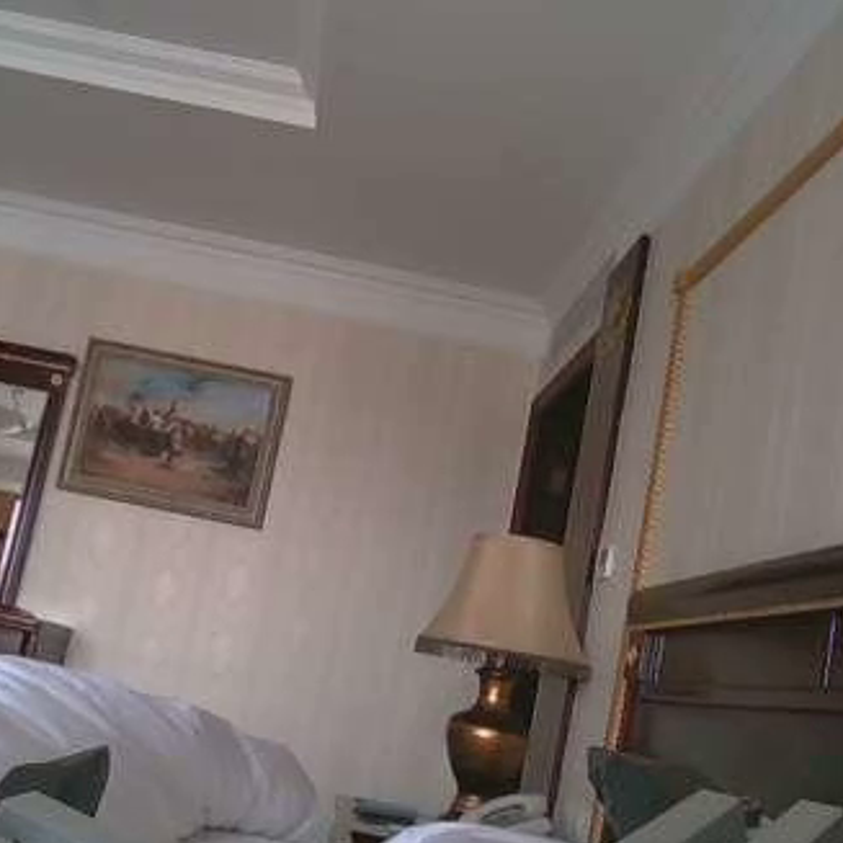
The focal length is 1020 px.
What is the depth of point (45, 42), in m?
2.978
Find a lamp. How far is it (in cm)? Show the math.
Pixel: (506, 620)
Edge pixels: (477, 535), (523, 762)
Size in pixels = sqrt((523 - 477)^2 + (762 - 535)^2) = 232 px
Actual size: about 56.3 cm
Depth = focal length * actual size / size in pixels = 1020 * 56.3 / 232 = 247.5 cm
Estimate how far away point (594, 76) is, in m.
2.537
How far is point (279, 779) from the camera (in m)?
1.680
